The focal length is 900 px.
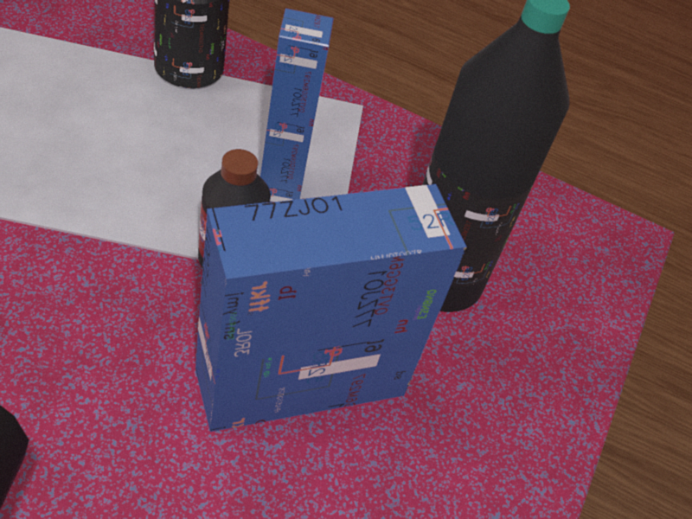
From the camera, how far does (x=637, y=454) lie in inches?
68.89

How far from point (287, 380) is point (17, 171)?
36.1 centimetres

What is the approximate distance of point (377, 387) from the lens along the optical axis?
29.33 inches

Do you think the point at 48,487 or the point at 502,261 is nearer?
the point at 48,487

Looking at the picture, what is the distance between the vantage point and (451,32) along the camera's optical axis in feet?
8.351

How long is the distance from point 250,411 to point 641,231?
483mm

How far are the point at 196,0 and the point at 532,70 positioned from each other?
1.268 ft

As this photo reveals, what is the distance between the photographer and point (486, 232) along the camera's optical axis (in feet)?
2.475

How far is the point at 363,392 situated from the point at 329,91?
1.329 feet

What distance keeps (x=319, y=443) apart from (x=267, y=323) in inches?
6.06

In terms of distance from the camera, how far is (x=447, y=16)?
2.591m

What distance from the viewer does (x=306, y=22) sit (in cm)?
75.4

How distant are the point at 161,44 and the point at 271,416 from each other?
42.8 cm

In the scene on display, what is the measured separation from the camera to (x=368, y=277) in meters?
0.615

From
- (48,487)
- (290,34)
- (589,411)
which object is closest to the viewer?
(48,487)

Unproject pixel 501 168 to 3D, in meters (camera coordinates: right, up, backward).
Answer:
(0.120, 0.071, -0.696)

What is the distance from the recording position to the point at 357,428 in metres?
0.745

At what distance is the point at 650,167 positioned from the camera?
7.589 ft

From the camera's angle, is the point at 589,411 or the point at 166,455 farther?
the point at 589,411

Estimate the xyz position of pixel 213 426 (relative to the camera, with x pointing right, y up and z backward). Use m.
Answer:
(-0.105, -0.133, -0.714)

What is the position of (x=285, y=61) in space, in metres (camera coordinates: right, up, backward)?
(-0.051, 0.166, -0.755)

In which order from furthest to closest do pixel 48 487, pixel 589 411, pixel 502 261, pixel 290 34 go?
pixel 502 261 → pixel 589 411 → pixel 290 34 → pixel 48 487

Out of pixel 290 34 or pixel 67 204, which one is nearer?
pixel 290 34
